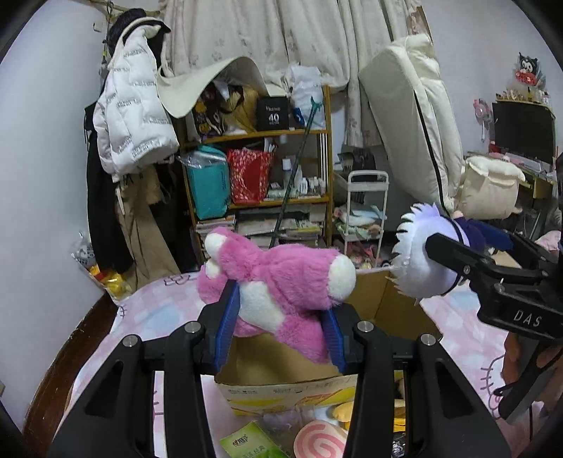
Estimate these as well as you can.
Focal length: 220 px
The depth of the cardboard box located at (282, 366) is 26.8 cm.
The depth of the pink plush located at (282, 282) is 9.8 cm.
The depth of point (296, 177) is 108.0 cm.
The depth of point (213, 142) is 89.4 cm.
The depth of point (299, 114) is 89.5 cm.
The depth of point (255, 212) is 107.8 cm.
